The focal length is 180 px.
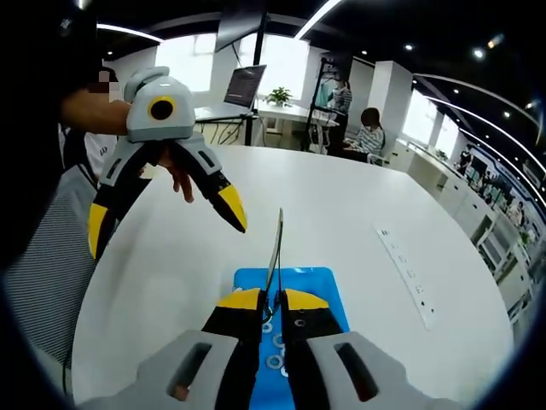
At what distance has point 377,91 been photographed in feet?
9.683

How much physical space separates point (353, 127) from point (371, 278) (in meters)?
4.437

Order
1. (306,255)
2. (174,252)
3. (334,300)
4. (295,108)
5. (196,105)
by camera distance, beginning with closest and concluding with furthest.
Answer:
1. (334,300)
2. (174,252)
3. (306,255)
4. (295,108)
5. (196,105)

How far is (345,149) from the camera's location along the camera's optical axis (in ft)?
6.166

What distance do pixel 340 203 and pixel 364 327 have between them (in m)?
0.320

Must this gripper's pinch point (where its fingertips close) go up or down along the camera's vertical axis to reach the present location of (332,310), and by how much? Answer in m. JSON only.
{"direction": "down", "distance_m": 0.061}

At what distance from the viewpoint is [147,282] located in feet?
0.665

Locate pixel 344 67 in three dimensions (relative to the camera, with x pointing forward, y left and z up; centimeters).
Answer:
(122.1, -66.7, 134.6)

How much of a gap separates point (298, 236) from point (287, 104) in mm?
3064

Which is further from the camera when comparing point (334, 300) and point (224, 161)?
point (224, 161)

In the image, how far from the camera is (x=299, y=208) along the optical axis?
406 mm

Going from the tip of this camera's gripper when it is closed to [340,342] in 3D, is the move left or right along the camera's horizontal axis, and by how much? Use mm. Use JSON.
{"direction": "right", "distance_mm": 21}

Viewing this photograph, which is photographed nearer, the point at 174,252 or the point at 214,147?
the point at 174,252

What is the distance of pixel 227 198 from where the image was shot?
176mm

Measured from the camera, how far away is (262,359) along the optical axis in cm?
15.4

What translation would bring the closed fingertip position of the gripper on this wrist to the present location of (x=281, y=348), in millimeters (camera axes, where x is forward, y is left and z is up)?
(42, -4, -104)

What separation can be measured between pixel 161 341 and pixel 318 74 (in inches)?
83.09

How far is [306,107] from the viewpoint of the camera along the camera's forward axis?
3626 millimetres

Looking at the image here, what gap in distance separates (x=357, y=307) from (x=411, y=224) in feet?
1.205

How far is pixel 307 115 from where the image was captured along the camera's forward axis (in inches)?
77.59

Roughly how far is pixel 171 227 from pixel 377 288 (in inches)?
15.34

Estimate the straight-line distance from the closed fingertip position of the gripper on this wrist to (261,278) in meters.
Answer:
0.087

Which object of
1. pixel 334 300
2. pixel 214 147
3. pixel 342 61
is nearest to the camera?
pixel 334 300

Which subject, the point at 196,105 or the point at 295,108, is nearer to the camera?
the point at 295,108

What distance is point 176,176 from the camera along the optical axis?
0.740 ft

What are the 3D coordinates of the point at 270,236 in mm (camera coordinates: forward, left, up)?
(326, 6, -50)

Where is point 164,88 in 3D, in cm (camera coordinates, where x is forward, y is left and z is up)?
(11.5, 10.1, 11.1)
